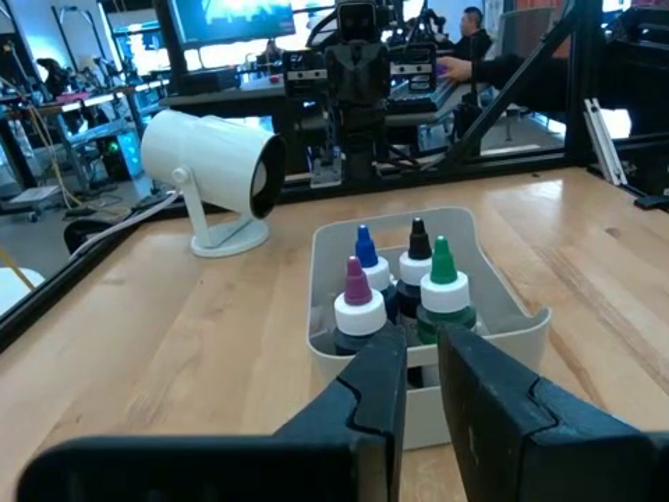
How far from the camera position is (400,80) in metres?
0.557

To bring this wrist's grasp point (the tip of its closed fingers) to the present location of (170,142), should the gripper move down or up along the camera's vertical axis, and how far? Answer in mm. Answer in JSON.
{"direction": "up", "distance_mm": 150}

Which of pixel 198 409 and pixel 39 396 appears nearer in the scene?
pixel 198 409

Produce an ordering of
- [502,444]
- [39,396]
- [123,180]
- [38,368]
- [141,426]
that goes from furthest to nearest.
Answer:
1. [123,180]
2. [38,368]
3. [39,396]
4. [141,426]
5. [502,444]

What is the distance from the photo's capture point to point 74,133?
13.810ft

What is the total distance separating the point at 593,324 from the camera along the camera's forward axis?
0.356 meters

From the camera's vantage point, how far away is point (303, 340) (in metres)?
0.405

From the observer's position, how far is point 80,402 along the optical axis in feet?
1.249

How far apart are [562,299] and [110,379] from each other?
0.404m

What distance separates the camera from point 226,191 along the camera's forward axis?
555mm

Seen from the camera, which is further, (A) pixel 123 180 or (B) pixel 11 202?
(A) pixel 123 180

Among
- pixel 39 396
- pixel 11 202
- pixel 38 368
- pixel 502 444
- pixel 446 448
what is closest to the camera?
pixel 502 444

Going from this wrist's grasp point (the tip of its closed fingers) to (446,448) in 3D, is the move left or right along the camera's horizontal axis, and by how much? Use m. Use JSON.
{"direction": "right", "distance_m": 0.050}

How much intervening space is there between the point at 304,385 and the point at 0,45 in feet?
15.265

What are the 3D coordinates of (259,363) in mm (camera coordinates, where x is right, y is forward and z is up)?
(-62, 386, -95)

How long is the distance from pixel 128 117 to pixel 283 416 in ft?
15.985

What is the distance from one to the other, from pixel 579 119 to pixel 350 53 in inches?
16.59

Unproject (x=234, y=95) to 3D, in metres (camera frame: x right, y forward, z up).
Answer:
(-0.262, 1.232, 0.413)

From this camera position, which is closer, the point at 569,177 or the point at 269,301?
the point at 269,301

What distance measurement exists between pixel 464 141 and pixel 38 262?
3053 millimetres

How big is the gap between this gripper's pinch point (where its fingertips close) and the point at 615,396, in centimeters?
25.8

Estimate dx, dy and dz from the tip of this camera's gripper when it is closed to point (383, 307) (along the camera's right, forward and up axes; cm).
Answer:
(0.8, 14.3, -1.1)

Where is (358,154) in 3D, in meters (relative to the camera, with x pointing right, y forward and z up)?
(0.042, 0.742, 0.159)

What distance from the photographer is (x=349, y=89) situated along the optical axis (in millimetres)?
521

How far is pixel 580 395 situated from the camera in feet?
0.961

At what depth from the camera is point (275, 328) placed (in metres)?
0.431

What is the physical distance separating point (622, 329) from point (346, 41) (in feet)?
1.425
